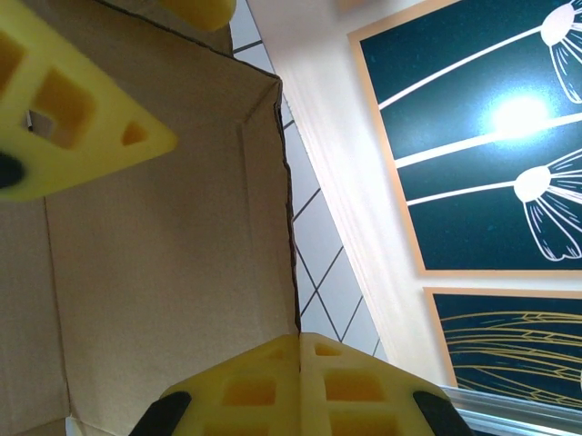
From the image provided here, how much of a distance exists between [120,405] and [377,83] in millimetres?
369

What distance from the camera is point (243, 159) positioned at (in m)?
0.142

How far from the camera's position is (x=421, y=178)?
0.426m

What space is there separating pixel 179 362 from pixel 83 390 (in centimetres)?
9.1

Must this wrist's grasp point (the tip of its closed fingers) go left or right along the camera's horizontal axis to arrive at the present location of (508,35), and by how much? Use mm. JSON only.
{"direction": "right", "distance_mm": 191}

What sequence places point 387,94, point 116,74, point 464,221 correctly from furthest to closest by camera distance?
point 464,221, point 387,94, point 116,74

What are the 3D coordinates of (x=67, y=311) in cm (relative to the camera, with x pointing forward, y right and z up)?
(21.2, -13.3, -5.3)

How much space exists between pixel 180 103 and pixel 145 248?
7.2cm

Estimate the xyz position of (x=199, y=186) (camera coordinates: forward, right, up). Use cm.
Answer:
(15.1, -3.8, 1.5)

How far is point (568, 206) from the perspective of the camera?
368mm

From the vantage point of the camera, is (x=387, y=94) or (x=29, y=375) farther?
(x=387, y=94)

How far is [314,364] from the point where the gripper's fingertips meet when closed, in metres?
0.021

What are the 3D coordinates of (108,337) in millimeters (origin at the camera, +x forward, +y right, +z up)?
(192, -98, -62)

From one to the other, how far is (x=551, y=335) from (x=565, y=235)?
158 mm

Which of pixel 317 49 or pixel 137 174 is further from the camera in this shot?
pixel 317 49

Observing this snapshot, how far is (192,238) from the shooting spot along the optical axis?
156 millimetres

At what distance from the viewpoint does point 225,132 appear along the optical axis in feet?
0.470

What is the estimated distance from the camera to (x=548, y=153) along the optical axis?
35.0 cm

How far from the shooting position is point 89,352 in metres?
0.203

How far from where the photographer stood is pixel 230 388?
69 mm

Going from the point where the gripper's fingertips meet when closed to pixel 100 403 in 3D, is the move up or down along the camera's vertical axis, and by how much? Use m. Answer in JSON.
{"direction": "down", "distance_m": 0.069}

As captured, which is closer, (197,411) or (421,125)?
(197,411)

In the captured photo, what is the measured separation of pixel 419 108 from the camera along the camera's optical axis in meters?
0.383

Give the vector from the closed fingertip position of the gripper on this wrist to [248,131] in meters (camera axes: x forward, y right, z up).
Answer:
(0.046, -0.018, 0.069)

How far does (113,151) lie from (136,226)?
0.371ft

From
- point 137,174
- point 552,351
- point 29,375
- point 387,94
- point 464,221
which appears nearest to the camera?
point 137,174
